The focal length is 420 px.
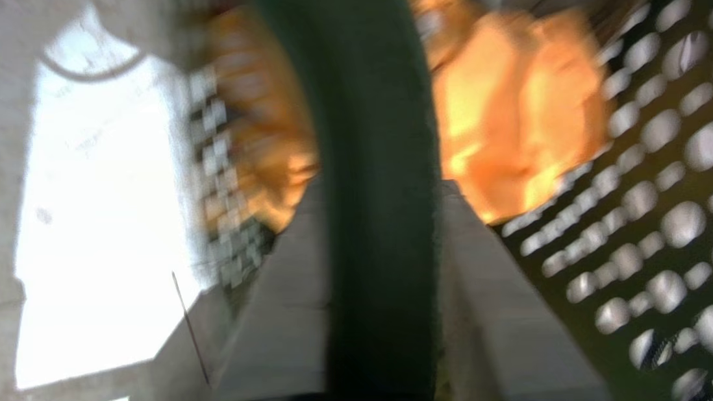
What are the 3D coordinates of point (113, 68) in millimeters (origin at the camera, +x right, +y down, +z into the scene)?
(-229, -125, 392)

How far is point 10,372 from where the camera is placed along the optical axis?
0.441 metres

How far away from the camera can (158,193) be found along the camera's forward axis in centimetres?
43.7

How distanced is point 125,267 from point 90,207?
0.074 m

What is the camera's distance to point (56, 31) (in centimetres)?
36.8

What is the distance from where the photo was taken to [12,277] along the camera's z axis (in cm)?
41.3

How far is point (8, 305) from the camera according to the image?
420mm

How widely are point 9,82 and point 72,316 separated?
24.4 cm

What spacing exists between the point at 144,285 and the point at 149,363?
0.334 ft

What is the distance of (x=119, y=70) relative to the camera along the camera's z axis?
1.291 feet

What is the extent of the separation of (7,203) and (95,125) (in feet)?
0.374

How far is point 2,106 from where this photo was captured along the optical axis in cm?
36.9

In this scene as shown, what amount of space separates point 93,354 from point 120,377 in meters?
0.043

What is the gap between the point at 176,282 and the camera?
46.7 cm

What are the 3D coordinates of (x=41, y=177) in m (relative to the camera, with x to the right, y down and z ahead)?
(-0.304, -0.022, 0.394)

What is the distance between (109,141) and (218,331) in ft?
0.804

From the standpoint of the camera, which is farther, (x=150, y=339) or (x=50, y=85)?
(x=150, y=339)

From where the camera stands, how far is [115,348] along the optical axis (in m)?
0.466

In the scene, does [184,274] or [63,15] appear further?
[184,274]

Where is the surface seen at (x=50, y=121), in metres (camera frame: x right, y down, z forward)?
(-0.286, -0.074, 0.384)
